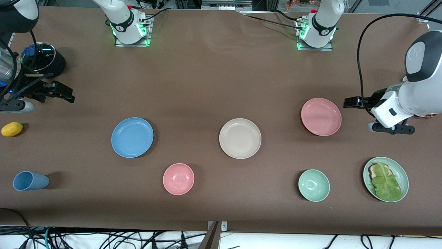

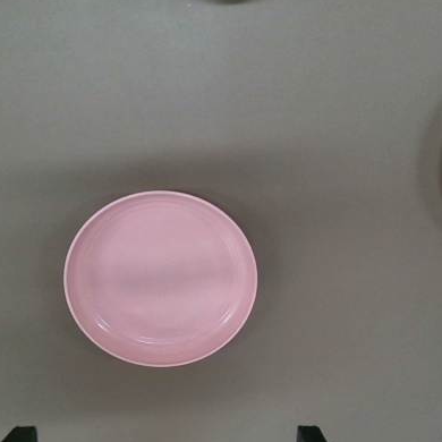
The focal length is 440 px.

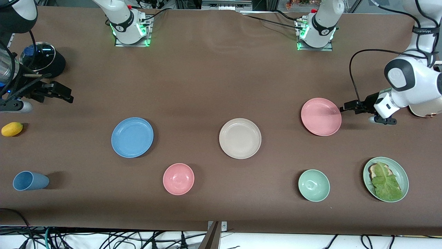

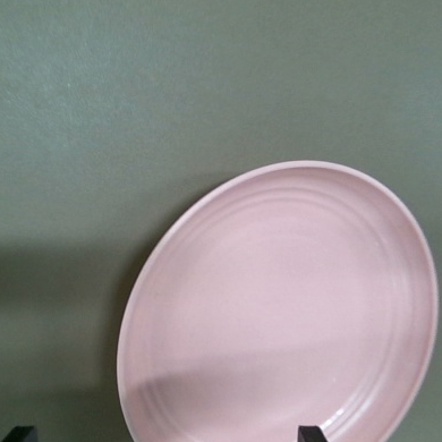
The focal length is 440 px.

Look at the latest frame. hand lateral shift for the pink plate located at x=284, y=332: 6 cm right
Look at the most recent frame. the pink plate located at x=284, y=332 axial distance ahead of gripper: 10 cm
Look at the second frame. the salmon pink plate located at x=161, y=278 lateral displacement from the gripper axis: 3 cm left
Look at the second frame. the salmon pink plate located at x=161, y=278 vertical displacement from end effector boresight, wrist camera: 3 cm up
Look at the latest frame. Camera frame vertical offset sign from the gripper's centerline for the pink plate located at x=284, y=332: up
